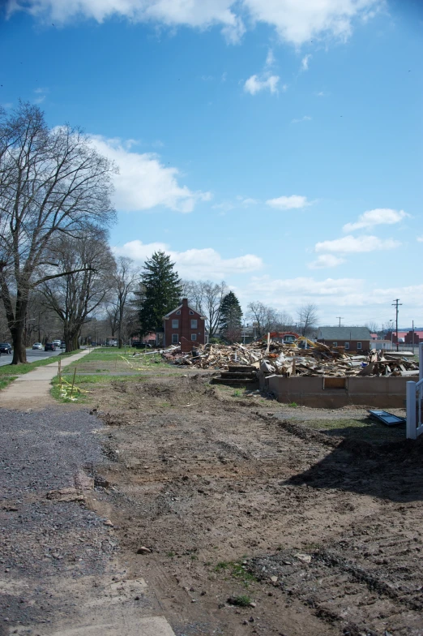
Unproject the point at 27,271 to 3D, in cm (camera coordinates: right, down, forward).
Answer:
(-998, -252, 2773)

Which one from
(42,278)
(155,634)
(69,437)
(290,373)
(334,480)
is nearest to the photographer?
(155,634)

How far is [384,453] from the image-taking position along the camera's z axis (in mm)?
9281

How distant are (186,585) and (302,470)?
4.35 meters

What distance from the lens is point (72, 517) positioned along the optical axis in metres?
5.79

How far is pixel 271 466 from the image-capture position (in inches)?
337

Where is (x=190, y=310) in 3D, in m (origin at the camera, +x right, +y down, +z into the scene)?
(-3.16, -1.13, 75.50)

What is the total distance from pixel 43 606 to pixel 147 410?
444 inches

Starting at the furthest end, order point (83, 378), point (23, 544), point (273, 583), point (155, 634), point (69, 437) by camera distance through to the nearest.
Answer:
1. point (83, 378)
2. point (69, 437)
3. point (23, 544)
4. point (273, 583)
5. point (155, 634)

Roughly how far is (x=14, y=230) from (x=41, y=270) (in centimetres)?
305

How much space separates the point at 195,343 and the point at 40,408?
144ft

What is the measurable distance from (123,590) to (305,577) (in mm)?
1516

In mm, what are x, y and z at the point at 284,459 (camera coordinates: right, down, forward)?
(1280, 2496, 9047)

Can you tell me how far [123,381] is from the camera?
2466 cm

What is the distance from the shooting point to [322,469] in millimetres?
8297

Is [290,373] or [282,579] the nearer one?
[282,579]

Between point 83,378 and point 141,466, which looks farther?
point 83,378

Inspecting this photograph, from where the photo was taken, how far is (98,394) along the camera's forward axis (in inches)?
736

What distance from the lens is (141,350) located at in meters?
64.8

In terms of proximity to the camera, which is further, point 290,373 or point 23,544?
point 290,373

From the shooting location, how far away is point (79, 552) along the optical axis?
487cm

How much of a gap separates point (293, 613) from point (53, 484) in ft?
14.0

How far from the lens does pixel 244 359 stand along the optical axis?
1276 inches
